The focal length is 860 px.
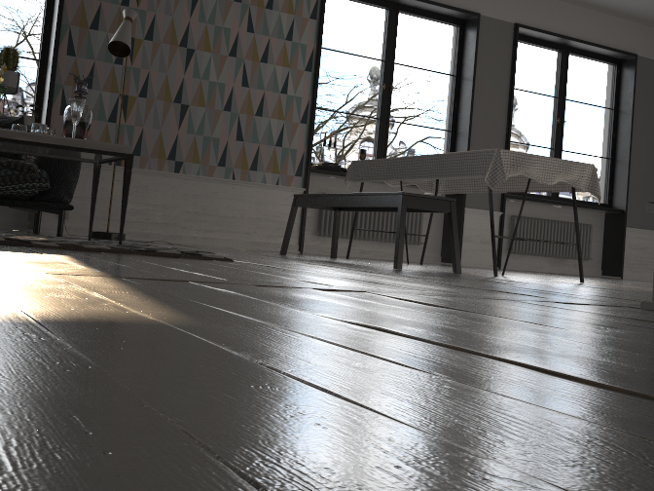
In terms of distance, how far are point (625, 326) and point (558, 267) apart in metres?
8.22

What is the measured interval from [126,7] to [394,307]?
604 centimetres

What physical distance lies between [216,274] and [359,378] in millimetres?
1747

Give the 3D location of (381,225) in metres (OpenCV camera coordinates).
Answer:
(0.55, -0.20, 8.60)

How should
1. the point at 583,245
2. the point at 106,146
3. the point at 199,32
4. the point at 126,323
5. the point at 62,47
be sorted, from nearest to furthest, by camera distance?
the point at 126,323, the point at 106,146, the point at 62,47, the point at 199,32, the point at 583,245

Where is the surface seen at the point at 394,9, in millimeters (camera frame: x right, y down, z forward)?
(682, -2382, 8539)

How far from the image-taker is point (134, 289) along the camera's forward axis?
1.63 m

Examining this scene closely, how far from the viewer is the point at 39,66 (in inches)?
277

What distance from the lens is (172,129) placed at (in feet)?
24.2

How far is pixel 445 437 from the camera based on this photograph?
0.57 metres

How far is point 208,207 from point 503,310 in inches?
228

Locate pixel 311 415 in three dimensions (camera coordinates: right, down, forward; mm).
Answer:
(-10, 116, 601)

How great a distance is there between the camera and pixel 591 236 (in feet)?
32.3

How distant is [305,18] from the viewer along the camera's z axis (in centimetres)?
788

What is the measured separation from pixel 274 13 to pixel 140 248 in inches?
177

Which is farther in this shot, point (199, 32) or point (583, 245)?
point (583, 245)

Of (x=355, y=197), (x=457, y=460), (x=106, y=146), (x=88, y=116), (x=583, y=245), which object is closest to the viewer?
(x=457, y=460)

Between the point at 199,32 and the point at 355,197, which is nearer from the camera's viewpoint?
the point at 355,197

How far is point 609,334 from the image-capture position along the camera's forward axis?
1.53 m

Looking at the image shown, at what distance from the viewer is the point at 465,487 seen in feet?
1.45

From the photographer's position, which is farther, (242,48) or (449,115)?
(449,115)

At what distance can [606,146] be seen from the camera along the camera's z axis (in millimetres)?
10143

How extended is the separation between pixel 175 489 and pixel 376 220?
8140mm
